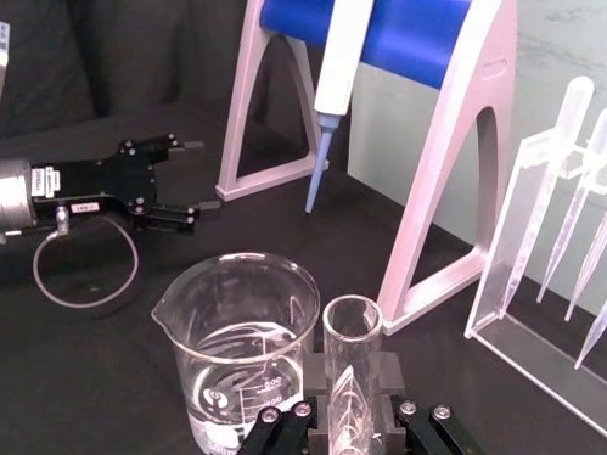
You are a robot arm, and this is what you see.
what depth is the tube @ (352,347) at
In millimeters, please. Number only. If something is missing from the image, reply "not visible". 135
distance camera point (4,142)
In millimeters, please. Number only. 729
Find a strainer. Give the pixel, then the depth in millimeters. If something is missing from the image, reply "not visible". not visible
